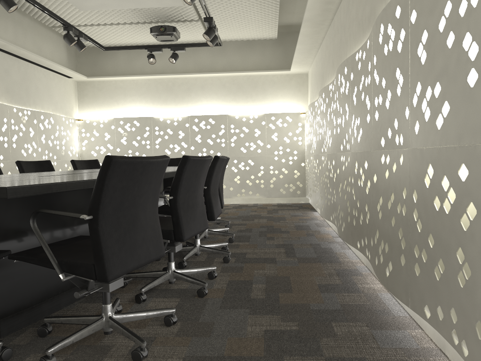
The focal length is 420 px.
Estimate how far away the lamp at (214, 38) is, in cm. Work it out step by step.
Endpoints: (210, 27), (213, 47)
Physical size ≈ 20.3 cm
Apparent size = sqrt((213 - 210)^2 + (47 - 27)^2) = 20 px
Distance from the camera = focal length * physical size / apparent size = 420 * 20.3 / 20 = 426.3 cm
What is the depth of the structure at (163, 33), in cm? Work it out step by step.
Endpoints: (149, 33), (180, 33)
Physical size ≈ 38.2 cm
Apparent size = 180 - 149 = 31 px
Distance from the camera = focal length * physical size / apparent size = 420 * 38.2 / 31 = 517.5 cm
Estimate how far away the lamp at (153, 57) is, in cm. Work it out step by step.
Endpoints: (154, 47), (154, 64)
Physical size ≈ 19.9 cm
Apparent size = 64 - 47 = 17 px
Distance from the camera = focal length * physical size / apparent size = 420 * 19.9 / 17 = 491.6 cm
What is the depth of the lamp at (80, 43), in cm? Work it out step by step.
Endpoints: (77, 36), (86, 48)
Physical size ≈ 15.6 cm
Apparent size = sqrt((86 - 77)^2 + (48 - 36)^2) = 15 px
Distance from the camera = focal length * physical size / apparent size = 420 * 15.6 / 15 = 436.8 cm
